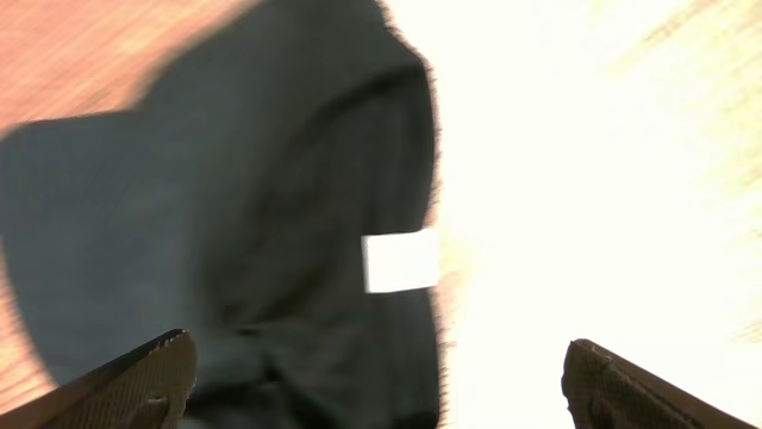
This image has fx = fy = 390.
Q1. Along the line the hand is pointing, how far ahead of the fingertips does the white label at <399, 262> lie? Reply in plain English.
A1. In the pointing direction, the distance still to close between the jaws and the white label at <399, 262> is 10.5 cm.

Q2. How far does the white label at <399, 262> sit to either side of the jaws? Reply in plain English.
A2. The lateral shift required before the jaws line up with the white label at <399, 262> is 1.0 cm right.

